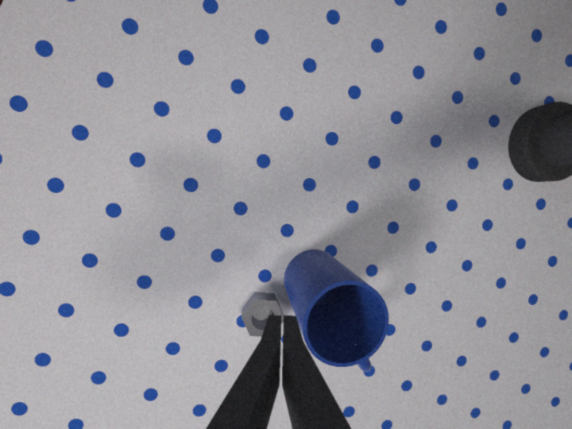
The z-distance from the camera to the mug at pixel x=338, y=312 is 0.256 m.
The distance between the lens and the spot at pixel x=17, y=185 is 0.238 m.
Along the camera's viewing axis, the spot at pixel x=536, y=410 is 0.347 m out.
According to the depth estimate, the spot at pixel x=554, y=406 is 0.350 m from the camera.
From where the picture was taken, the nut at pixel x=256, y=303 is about 0.259 m away.
